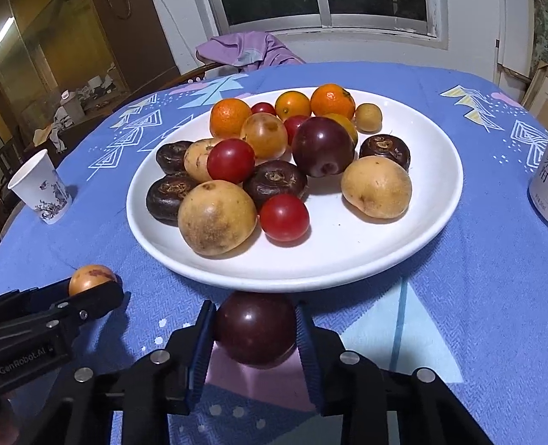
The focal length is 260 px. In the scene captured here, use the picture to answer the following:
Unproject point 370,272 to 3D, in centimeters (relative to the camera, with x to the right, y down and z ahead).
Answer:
(3.9, 1.9, 9.8)

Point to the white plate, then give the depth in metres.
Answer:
(153, 225), 0.158 metres

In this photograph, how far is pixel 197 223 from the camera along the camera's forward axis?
134mm

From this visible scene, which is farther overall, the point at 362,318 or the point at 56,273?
the point at 56,273

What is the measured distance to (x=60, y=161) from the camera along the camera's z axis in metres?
1.06

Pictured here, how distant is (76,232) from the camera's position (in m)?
0.23

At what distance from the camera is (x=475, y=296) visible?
0.12 meters

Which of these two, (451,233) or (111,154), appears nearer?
(451,233)

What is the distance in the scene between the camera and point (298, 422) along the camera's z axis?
0.320 feet

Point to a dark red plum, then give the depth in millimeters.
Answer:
[255, 329], 104 millimeters

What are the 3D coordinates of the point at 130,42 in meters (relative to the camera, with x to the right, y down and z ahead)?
(-0.622, -0.840, 0.844)

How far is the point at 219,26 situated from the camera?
3.626 feet

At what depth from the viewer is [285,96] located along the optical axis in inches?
9.60

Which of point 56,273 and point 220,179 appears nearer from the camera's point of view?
point 220,179

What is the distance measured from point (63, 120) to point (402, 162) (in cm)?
146.3

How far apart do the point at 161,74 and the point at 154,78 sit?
0.223 ft

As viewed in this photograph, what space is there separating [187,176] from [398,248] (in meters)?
0.15

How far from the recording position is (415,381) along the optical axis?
6.1cm

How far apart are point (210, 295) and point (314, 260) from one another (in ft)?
0.22
